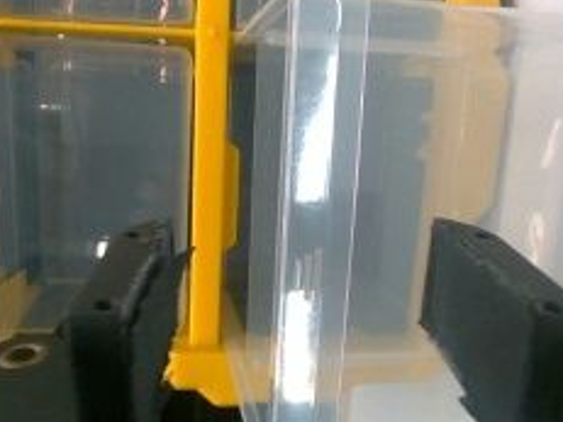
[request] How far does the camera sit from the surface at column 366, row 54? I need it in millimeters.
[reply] approximately 104 millimeters
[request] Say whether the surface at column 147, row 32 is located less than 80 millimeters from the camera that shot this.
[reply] no
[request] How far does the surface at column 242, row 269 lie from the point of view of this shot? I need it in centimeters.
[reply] approximately 21.2 centimeters
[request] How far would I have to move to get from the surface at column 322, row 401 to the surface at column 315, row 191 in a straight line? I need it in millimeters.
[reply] approximately 40 millimeters
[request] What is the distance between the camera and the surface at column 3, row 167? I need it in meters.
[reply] approximately 0.192 meters
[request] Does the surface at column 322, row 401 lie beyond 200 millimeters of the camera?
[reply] no
